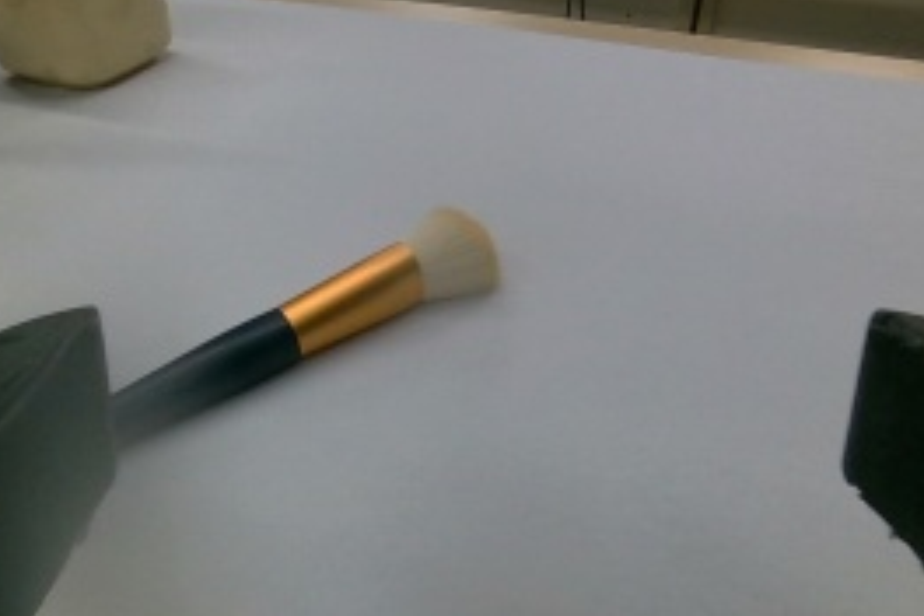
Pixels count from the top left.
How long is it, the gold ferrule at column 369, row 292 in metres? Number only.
0.045
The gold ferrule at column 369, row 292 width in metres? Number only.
0.018
